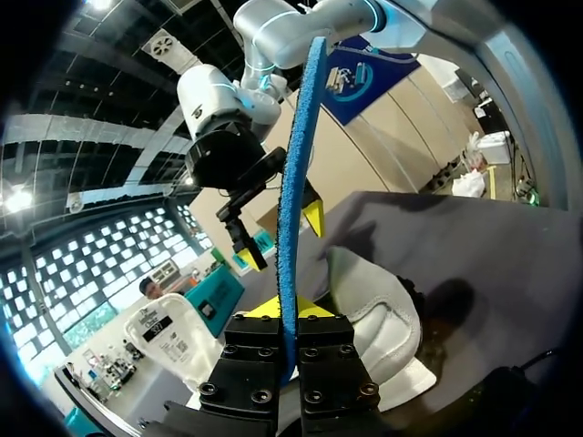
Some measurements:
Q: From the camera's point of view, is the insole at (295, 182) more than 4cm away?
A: Yes
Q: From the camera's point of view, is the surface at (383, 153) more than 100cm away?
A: Yes
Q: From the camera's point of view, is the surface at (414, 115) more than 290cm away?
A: No
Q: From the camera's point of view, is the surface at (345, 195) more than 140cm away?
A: Yes
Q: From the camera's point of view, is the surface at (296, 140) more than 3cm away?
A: Yes
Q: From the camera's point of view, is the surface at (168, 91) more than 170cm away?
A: Yes
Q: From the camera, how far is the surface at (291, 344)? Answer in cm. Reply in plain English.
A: I'd estimate 8cm.
